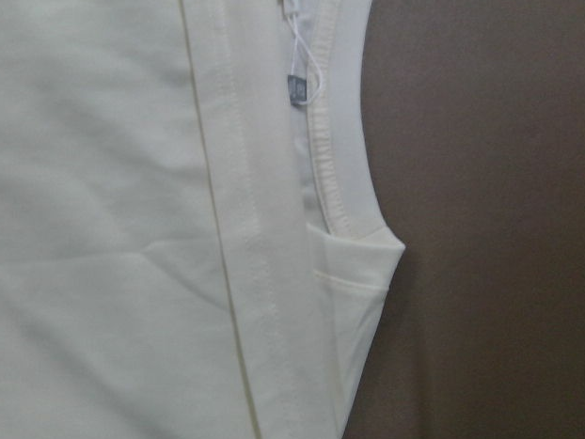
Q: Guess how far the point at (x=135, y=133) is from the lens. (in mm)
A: 217mm
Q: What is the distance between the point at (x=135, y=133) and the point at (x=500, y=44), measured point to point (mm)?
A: 196mm
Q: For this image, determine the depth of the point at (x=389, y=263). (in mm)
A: 210mm
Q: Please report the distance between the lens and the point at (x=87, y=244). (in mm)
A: 211mm
